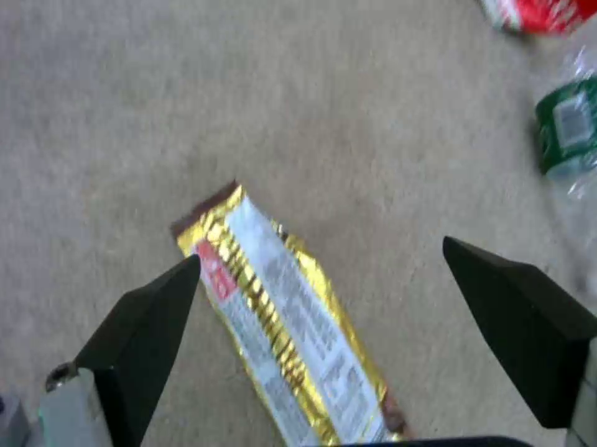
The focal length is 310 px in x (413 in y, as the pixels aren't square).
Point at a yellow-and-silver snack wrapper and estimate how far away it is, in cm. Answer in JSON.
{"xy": [292, 316], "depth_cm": 21.0}
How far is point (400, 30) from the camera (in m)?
0.314
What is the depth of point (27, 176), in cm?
19.0
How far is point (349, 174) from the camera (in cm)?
25.5
